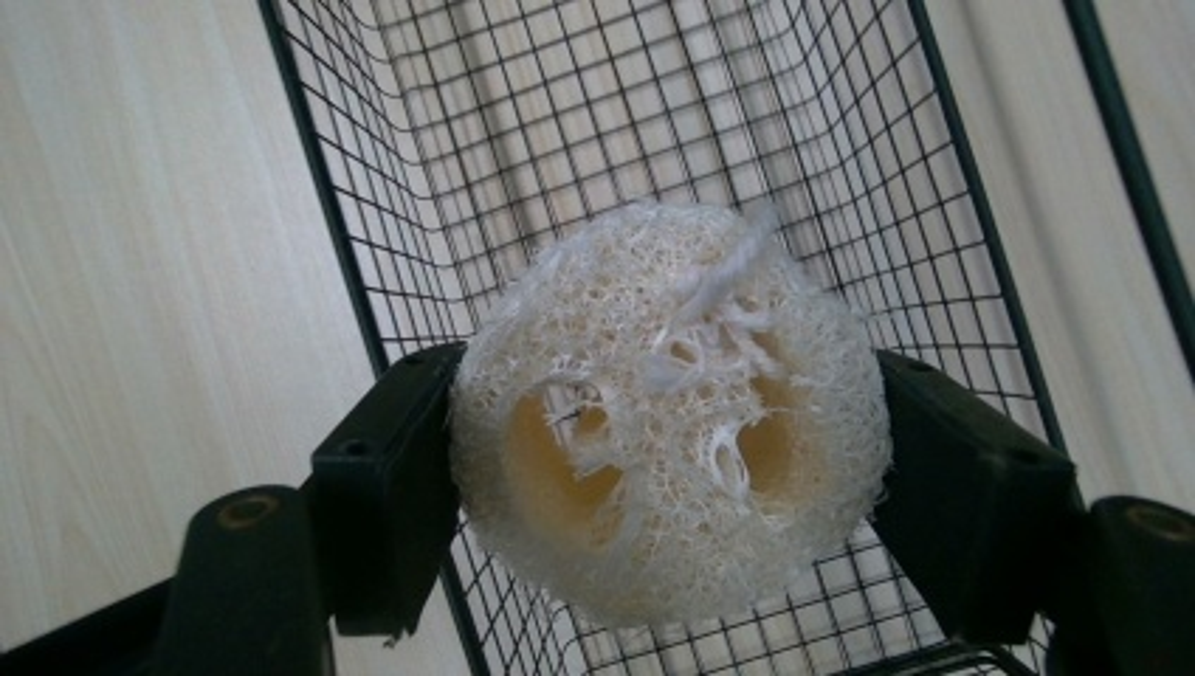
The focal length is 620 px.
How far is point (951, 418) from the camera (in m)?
0.071
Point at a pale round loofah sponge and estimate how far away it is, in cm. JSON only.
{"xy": [675, 446], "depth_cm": 7.1}
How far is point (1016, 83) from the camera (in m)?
0.211
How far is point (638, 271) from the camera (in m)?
0.067
